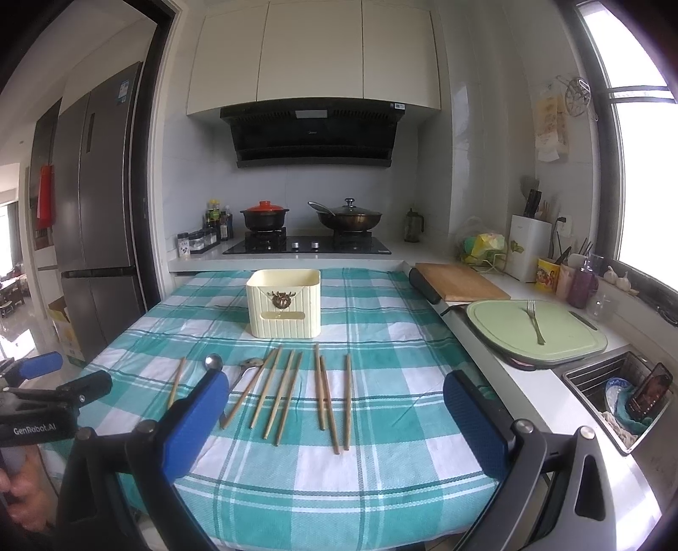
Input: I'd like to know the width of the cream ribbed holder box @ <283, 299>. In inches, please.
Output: Maybe 6.2 in.
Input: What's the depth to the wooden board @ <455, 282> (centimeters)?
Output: 71.3 cm or so.
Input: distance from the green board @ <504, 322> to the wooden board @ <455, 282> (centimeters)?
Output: Roughly 25.0 cm in a straight line.
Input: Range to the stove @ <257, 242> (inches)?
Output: Approximately 48.3 in.
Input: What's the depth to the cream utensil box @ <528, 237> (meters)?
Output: The depth is 0.756 m.
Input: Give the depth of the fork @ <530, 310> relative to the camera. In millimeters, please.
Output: Somewhere near 527 mm.
